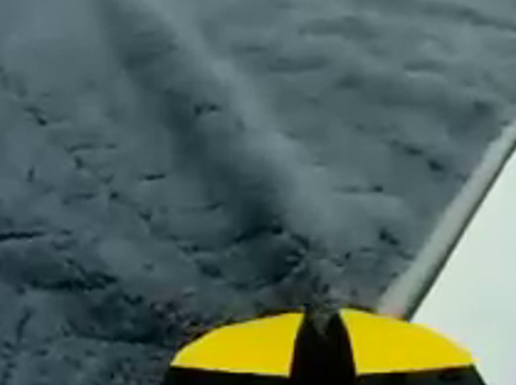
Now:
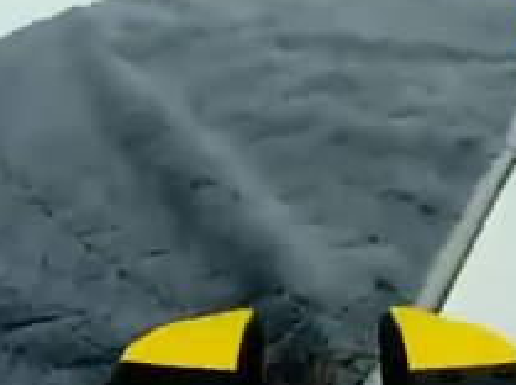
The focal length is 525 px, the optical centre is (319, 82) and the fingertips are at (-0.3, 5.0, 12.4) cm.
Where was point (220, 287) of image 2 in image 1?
[217, 220]
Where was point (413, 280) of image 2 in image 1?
[416, 235]
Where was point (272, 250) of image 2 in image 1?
[274, 184]
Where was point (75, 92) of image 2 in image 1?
[83, 4]
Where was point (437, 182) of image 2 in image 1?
[447, 141]
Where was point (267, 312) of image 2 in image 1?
[263, 252]
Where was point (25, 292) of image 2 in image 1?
[7, 204]
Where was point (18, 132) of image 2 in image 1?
[19, 38]
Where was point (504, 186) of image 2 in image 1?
[513, 154]
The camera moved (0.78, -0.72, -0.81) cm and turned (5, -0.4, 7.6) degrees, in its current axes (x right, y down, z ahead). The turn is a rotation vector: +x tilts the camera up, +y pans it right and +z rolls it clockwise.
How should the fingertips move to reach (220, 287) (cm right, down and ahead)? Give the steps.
In image 1: (217, 220)
Lens distortion: too large to triangulate
Depth ≈ 15.2 cm
Right of the camera ≈ -3.0 cm
Down from the camera ≈ 6.4 cm
From the fingertips = (right, down, depth) - fingertips = (-3.0, 6.4, 15.2) - (-0.3, 5.0, 12.4) = (-2.7, 1.4, 2.8) cm
Is that point where the fingertips would close? no
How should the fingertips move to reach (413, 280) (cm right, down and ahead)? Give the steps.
In image 1: (416, 235)
Lens distortion: significant, but it mostly cancels in the depth
Without the rotation = (416, 235) rotated by (-5, 0.4, -7.6) degrees = (446, 271)
Shift in x = 446 - 413 = 33 px
Pixels from centre = 446 - 319 = 127 px
Depth = (focal length × move right - pixels from centre × move ahead) / shift = (525 × 0.78 - 127 × (-0.81)) / 33 = (409.5 - (-102.87)) / 33 = 512.37 / 33 = 15.5 cm
Right of the camera ≈ 3.0 cm
Down from the camera ≈ 6.2 cm
From the fingertips = (right, down, depth) - fingertips = (3.0, 6.2, 15.5) - (-0.3, 5.0, 12.4) = (3.3, 1.2, 3.1) cm
Is that point where the fingertips would close? no
